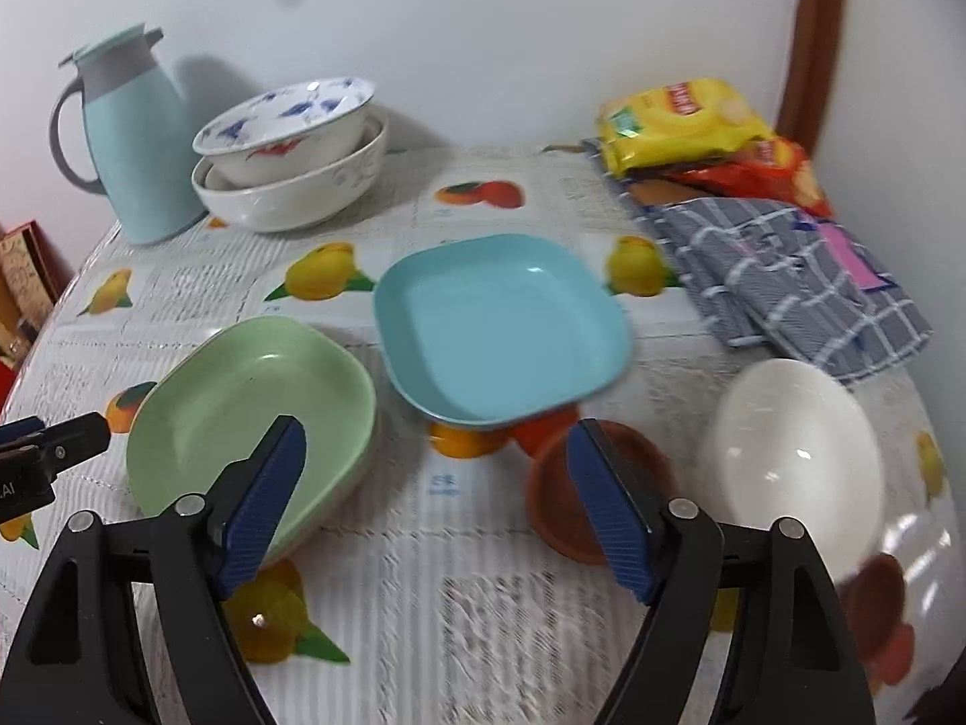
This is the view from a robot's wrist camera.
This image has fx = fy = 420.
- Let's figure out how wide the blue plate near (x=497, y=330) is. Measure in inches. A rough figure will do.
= 6
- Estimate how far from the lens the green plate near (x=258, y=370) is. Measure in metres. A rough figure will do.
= 0.24
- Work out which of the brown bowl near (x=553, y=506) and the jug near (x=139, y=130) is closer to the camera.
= brown bowl
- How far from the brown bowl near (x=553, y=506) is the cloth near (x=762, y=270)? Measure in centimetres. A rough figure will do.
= 20
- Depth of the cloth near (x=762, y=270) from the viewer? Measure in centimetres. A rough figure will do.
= 21
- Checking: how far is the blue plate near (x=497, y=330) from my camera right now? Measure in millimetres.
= 258
